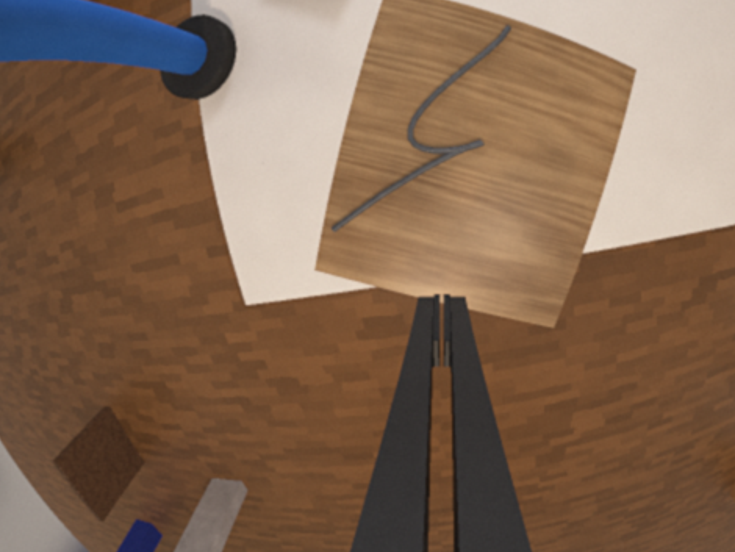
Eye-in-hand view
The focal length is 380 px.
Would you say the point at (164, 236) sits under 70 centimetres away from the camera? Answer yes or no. no
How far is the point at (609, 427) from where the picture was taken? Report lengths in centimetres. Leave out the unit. 126.6
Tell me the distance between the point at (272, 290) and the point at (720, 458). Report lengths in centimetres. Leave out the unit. 240.4
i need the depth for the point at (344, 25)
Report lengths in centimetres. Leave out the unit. 31.1
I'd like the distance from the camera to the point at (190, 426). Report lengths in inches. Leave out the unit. 61.6
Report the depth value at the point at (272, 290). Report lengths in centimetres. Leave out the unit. 41.4
